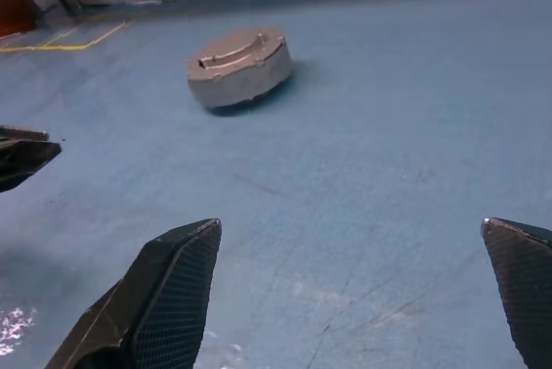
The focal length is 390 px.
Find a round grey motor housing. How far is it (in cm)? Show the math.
Location: (233, 70)
Endpoints: (189, 84), (288, 50)
Size in the image = sqrt((288 - 189)^2 + (84 - 50)^2) = 105 px
True size: about 9.5 cm
Distance = focal length * true size / size in the image = 390 * 9.5 / 105 = 35.3 cm
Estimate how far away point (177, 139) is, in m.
0.355
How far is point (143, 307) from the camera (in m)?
0.064
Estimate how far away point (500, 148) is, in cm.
24.9
